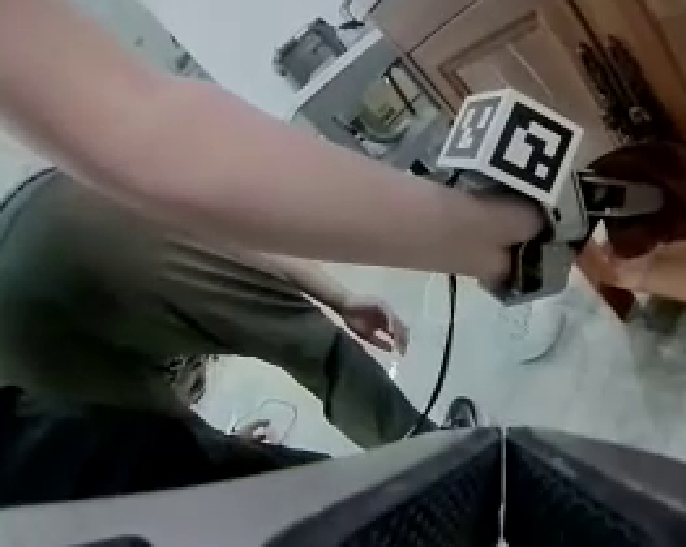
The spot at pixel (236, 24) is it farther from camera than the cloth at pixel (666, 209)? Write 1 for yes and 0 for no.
1
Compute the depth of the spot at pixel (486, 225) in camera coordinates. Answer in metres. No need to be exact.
Roughly 0.27 metres
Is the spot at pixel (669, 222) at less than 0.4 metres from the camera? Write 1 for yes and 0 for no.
1
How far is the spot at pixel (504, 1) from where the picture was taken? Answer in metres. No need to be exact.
Roughly 0.29 metres
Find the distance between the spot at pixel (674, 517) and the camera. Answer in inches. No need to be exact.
Roughly 2 inches
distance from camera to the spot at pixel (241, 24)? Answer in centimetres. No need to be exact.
Roughly 299 centimetres
